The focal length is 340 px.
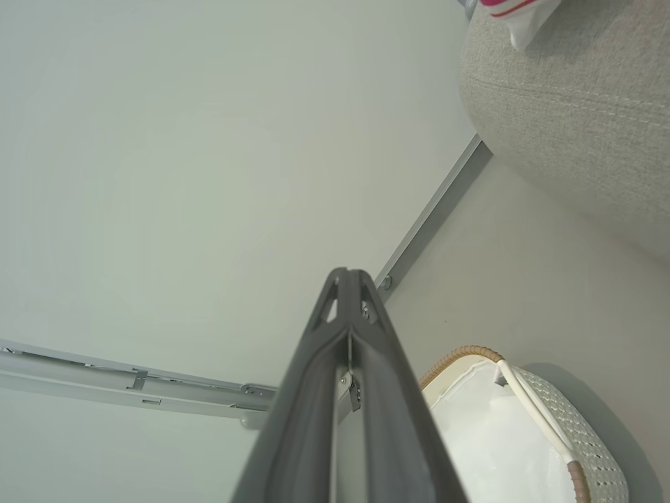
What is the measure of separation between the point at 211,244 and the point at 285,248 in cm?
14.4

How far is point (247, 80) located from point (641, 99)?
0.507 m

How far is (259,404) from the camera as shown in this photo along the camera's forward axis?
88.5 centimetres

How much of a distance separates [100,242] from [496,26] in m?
0.677

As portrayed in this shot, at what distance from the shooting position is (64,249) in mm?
609

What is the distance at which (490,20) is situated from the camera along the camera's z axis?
0.915ft

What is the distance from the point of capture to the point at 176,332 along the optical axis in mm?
767

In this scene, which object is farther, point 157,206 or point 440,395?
point 157,206

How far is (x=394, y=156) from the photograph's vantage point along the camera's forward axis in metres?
0.643

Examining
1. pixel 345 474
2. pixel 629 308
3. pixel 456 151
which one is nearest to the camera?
pixel 629 308

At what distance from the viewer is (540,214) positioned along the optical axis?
21.88 inches

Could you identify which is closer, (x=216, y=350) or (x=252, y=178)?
(x=252, y=178)

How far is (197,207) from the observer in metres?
0.624

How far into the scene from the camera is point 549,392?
0.371m

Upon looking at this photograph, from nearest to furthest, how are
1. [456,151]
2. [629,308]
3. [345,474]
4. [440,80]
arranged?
1. [629,308]
2. [440,80]
3. [456,151]
4. [345,474]

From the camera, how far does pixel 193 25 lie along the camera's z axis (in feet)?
1.571

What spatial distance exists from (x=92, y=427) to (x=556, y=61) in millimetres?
849

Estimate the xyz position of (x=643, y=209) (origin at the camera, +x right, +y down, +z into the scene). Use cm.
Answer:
(18.8, -2.5, 20.2)

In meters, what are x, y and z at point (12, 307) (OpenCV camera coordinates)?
(-0.623, 0.107, 0.644)

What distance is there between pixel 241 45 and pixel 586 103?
0.476 meters

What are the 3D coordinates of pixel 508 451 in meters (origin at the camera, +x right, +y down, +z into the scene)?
(0.219, 0.253, 0.424)

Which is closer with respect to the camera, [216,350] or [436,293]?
[436,293]

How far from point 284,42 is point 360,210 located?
1.058ft
